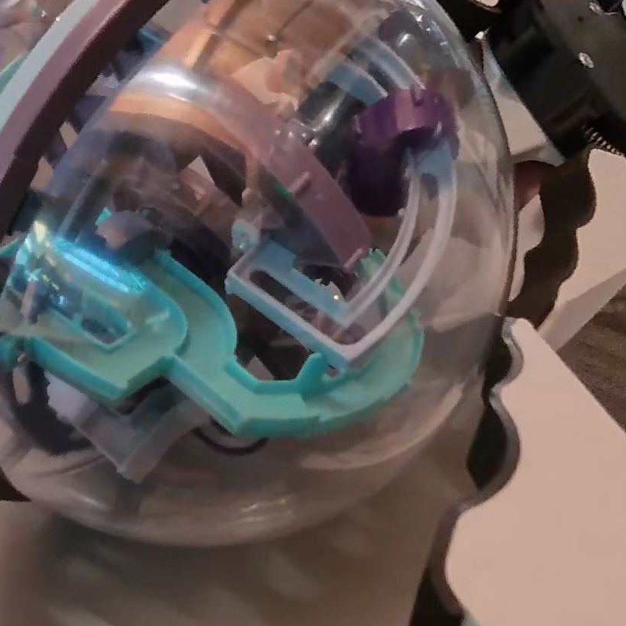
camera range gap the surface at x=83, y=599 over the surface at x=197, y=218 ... 6.0 centimeters
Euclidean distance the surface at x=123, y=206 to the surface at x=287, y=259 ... 3.1 centimeters
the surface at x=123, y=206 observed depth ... 10.2 centimeters
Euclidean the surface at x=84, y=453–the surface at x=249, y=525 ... 3.9 centimeters
